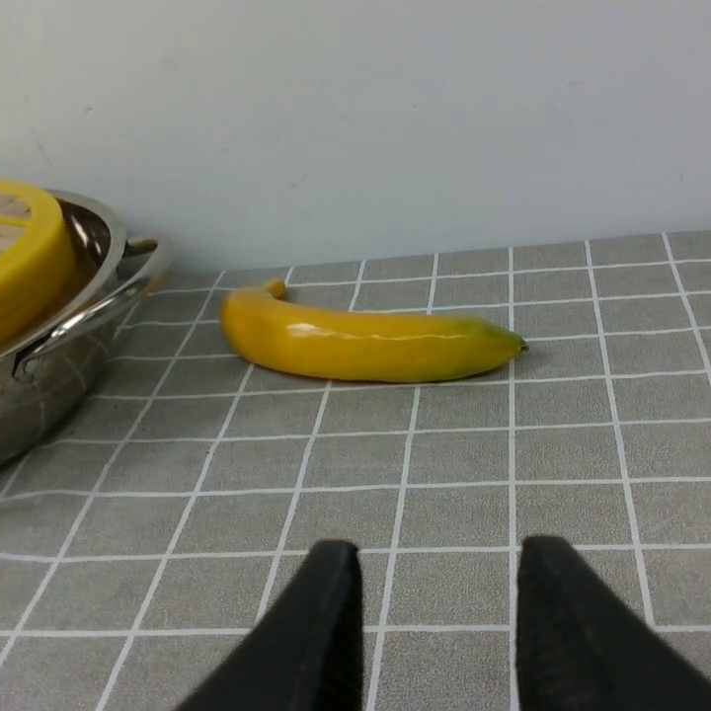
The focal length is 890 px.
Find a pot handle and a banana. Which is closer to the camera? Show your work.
Pot handle: pixel (117, 302), depth ≈ 42.1 cm
Banana: pixel (310, 342), depth ≈ 47.3 cm
Compare the depths: 42.1 < 47.3
Answer: pot handle
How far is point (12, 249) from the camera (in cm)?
43.2
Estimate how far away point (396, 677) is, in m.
0.32
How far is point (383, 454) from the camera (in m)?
0.43
